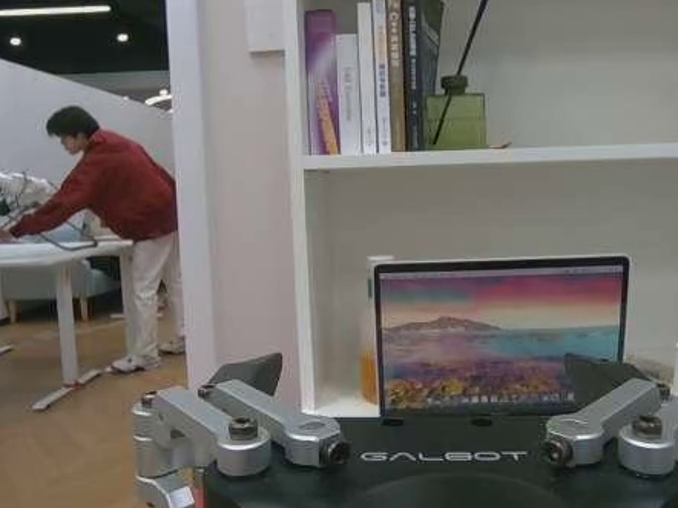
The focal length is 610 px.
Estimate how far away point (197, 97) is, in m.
1.031
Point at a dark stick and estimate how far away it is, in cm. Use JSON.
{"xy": [480, 11], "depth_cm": 90.7}
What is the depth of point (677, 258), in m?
1.039
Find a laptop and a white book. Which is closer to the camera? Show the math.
Laptop: pixel (477, 333), depth: about 72.2 cm
White book: pixel (348, 80), depth: about 84.5 cm
Depths: 72.2 < 84.5
Answer: laptop
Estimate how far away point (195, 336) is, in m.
1.057
